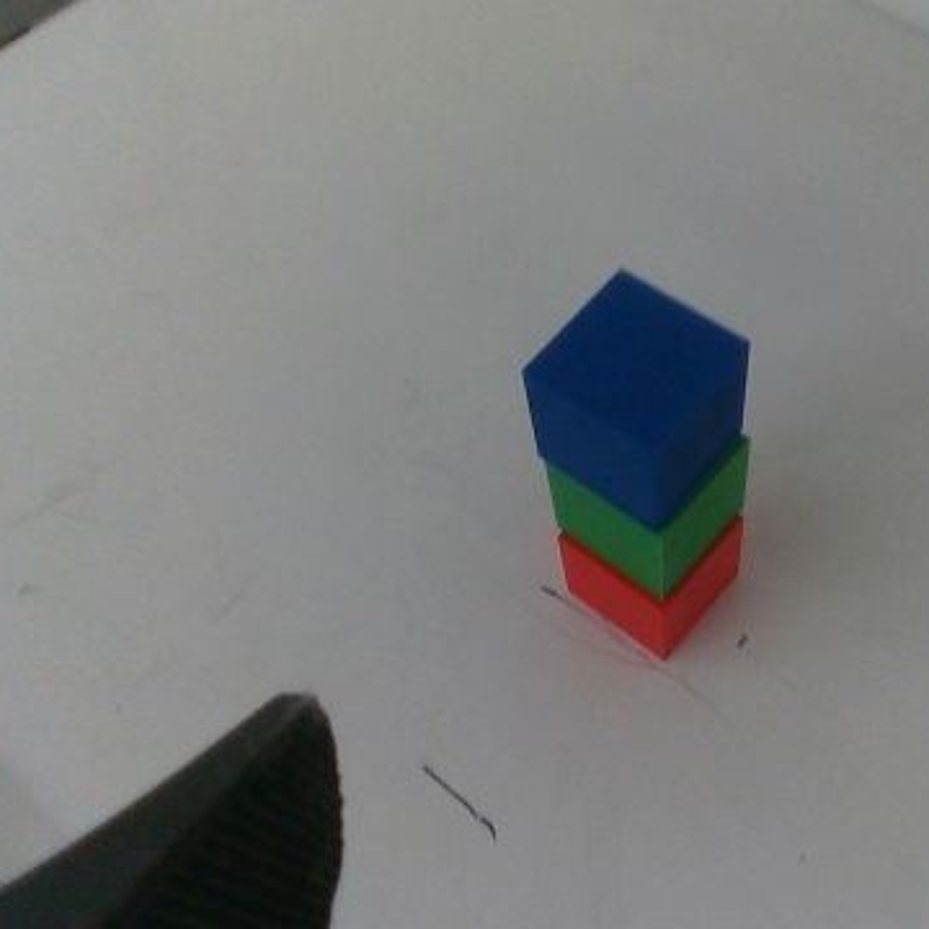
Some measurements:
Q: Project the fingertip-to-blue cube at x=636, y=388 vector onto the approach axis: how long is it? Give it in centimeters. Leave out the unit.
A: 22.7
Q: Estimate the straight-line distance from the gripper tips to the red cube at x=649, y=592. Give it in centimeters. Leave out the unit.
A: 30.0
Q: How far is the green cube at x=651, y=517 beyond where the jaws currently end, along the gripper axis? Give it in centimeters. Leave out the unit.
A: 23.6
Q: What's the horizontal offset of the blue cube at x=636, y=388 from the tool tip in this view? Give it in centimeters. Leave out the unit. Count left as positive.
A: 0.7
